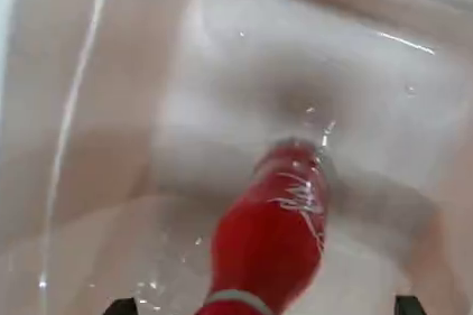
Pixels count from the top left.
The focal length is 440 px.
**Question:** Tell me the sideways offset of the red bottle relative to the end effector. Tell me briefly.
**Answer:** About 0.2 cm to the left, I think.

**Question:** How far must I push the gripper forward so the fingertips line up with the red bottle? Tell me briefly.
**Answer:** About 2.3 cm along the axis.

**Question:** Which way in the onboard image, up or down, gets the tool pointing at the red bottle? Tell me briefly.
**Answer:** Needs to go up.

